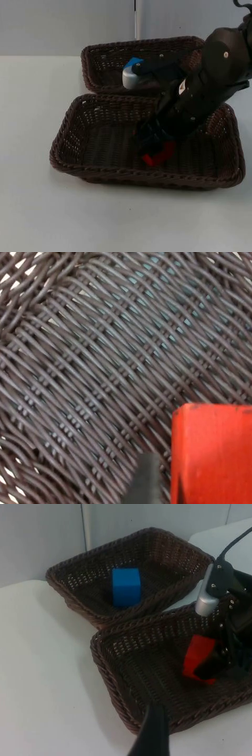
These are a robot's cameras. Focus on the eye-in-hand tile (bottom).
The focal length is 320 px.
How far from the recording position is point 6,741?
0.44 meters

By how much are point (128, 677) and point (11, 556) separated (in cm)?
34.1

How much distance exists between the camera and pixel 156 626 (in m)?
0.52

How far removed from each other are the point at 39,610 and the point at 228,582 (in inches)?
14.70

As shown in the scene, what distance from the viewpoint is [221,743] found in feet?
1.44

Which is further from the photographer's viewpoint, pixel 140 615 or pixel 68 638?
pixel 68 638

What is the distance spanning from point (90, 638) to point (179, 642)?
15.8cm

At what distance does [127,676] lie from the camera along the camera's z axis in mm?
499

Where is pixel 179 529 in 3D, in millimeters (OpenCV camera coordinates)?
(131, -246, 794)

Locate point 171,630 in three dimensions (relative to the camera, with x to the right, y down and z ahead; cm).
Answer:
(7.6, 0.1, 53.9)

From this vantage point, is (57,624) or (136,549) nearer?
(57,624)

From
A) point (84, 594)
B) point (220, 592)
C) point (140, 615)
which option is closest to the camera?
point (220, 592)

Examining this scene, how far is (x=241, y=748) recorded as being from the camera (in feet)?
1.43

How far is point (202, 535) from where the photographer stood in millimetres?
822

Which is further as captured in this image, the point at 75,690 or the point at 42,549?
the point at 42,549

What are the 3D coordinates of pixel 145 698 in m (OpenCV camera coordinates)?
(0.028, 0.101, 0.471)

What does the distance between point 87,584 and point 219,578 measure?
0.33 m

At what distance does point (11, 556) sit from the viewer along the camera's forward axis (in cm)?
63.8

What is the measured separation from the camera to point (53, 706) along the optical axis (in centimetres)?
47.9

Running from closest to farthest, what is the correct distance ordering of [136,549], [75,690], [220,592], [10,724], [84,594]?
[220,592] < [10,724] < [75,690] < [84,594] < [136,549]

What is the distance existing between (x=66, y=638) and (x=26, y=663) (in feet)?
0.27

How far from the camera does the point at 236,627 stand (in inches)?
16.21

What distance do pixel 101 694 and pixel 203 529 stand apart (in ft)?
1.80
